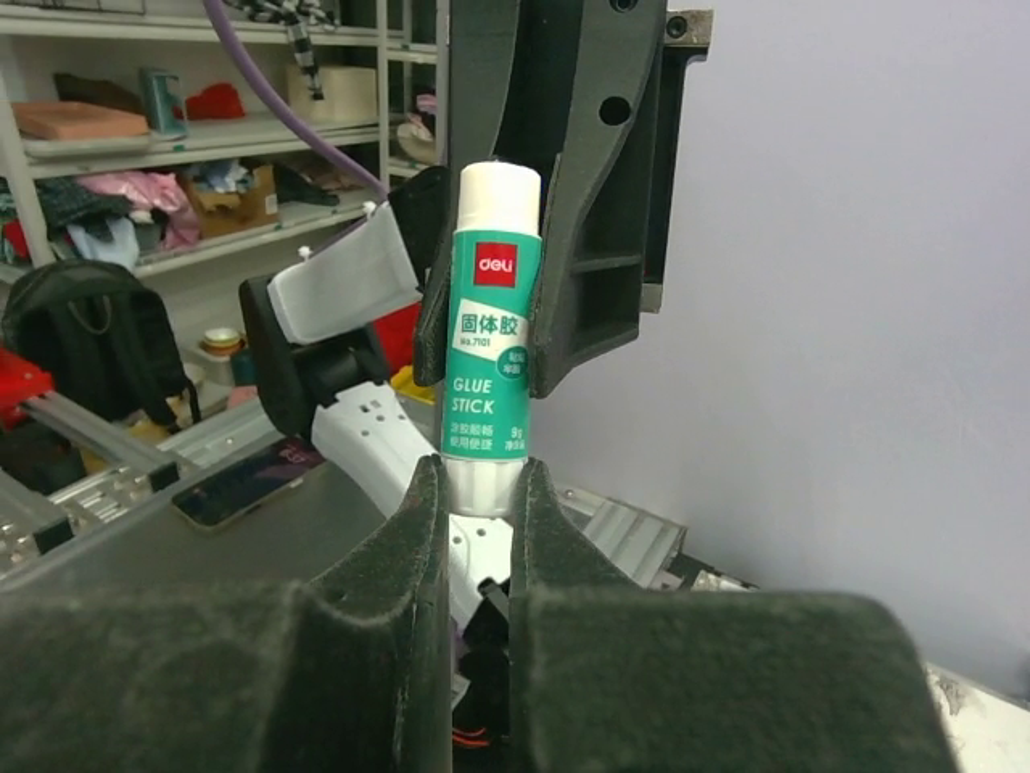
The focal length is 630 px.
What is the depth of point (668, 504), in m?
0.694
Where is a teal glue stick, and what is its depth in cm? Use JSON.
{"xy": [494, 266], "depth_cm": 12.9}
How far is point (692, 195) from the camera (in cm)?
54.7
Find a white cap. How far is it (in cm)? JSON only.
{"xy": [499, 200], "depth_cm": 12.9}
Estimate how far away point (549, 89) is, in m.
0.181
